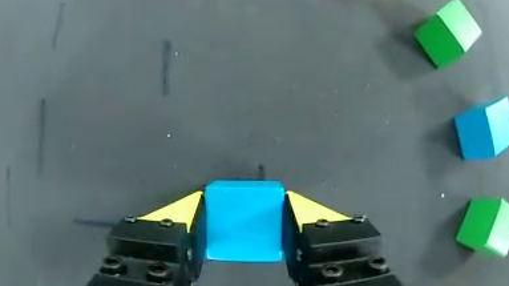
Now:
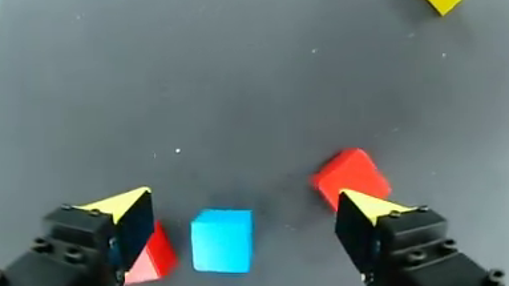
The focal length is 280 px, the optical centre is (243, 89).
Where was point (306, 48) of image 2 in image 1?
out of view
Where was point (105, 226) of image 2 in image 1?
on the gripper
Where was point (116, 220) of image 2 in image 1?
on the gripper
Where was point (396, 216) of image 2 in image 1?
on the gripper
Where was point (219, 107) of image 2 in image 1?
out of view
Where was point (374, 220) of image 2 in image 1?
on the gripper
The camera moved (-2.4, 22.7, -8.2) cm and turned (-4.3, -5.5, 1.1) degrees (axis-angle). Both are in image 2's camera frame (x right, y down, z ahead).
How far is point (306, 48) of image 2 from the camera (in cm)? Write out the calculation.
Match in image 1: out of view, so can't triangulate
Depth by eye ≈ 18.2 cm
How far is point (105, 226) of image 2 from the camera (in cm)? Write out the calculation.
Match in image 1: it moves with the camera, so can't triangulate
Depth by eye ≈ 6.8 cm
